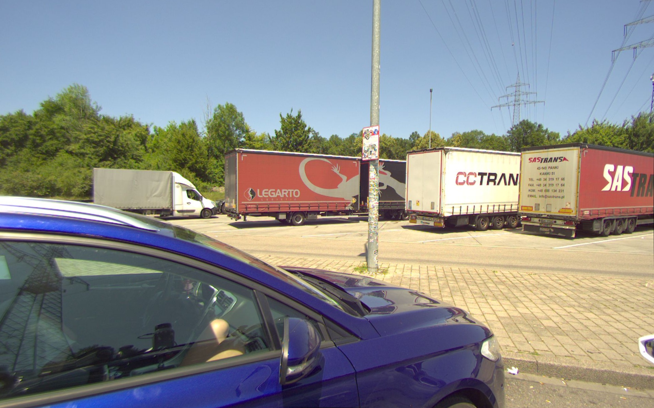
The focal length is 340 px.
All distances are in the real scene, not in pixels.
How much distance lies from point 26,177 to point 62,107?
15303 millimetres

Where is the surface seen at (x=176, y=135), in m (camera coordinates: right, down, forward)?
(-16.78, -7.47, 36.71)

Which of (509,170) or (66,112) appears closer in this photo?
(509,170)

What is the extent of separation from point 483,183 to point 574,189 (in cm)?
397

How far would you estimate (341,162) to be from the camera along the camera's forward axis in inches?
806

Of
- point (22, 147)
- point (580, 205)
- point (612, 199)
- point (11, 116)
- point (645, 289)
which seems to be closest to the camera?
point (645, 289)

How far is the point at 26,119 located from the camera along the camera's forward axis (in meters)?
39.1

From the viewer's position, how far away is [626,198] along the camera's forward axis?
661 inches

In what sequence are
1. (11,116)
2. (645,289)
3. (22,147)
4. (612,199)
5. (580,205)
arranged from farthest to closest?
(11,116) > (22,147) > (612,199) > (580,205) > (645,289)

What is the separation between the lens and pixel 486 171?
17406 mm

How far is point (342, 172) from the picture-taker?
20.5 metres

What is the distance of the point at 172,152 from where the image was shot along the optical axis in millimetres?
36630

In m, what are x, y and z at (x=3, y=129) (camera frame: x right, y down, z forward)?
(-36.31, -8.29, 37.31)

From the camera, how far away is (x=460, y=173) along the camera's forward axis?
16450mm

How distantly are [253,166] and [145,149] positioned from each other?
34686 millimetres

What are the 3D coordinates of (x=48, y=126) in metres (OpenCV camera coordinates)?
(-35.83, -9.80, 42.82)

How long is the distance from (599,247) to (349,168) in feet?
41.5

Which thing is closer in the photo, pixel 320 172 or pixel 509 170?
pixel 509 170

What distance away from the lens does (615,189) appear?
16.3 meters

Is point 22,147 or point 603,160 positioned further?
point 22,147

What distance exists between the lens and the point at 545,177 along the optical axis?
15212 mm

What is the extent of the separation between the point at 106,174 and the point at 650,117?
170 feet

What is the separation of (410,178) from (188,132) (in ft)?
94.5
